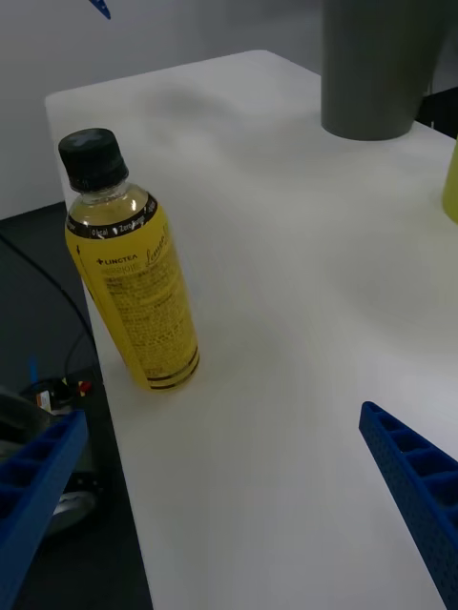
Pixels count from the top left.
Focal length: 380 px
breadth of the plastic bottle at pixel (134, 287) - 6.0 centimetres
